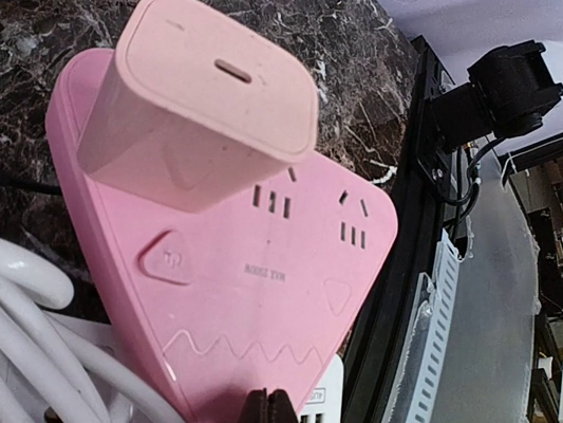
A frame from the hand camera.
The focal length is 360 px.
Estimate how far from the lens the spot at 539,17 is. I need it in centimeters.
41.3 cm.
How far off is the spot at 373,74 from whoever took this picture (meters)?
0.337 m.
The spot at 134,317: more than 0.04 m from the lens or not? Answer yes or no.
Yes.
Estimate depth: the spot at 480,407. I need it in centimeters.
32.7 cm.
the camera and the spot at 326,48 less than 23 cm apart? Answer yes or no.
No.
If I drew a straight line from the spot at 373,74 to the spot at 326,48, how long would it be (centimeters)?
6.7 cm.
